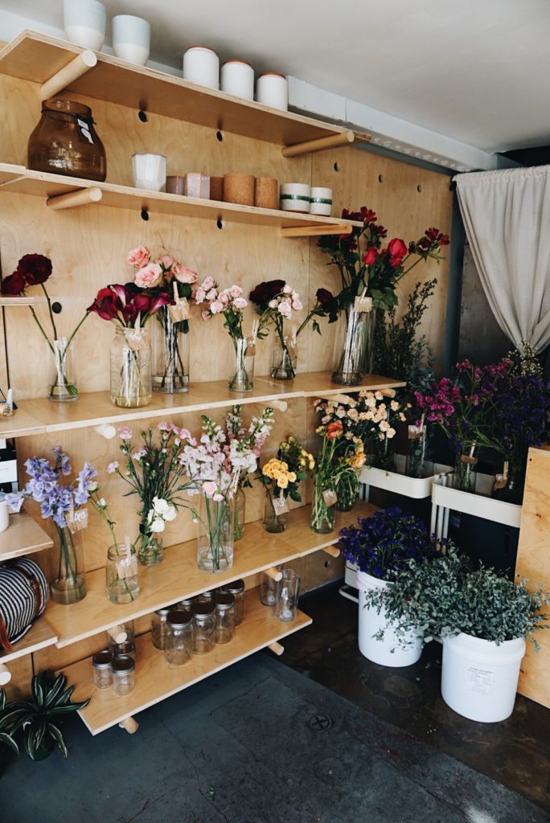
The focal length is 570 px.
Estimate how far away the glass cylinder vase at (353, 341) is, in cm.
249.0
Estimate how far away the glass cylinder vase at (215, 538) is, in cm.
217.6
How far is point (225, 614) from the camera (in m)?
2.320
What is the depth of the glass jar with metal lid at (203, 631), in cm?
223.8
